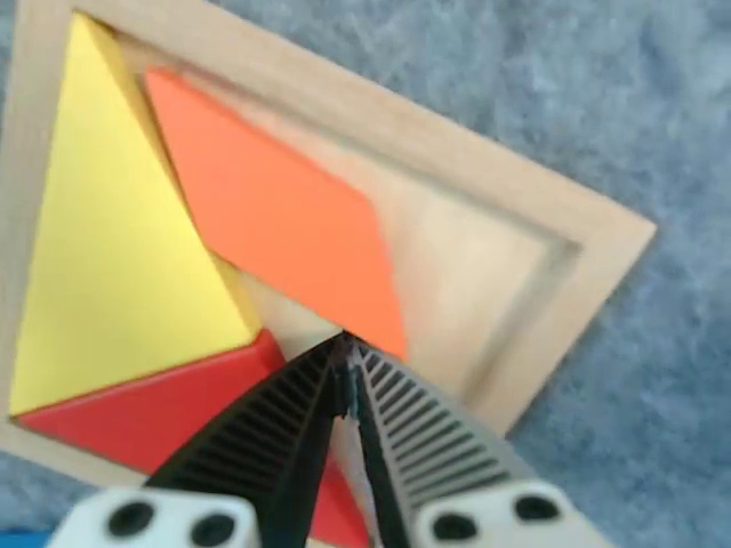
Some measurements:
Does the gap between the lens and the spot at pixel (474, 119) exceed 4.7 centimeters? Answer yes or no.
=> yes
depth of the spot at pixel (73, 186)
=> about 10.5 centimeters
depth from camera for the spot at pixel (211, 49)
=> about 9.4 centimeters
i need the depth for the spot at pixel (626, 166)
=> about 10.2 centimeters
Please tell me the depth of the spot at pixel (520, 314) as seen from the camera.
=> about 11.3 centimeters
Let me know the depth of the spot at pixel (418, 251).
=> about 11.2 centimeters
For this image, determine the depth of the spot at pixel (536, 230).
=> about 10.7 centimeters
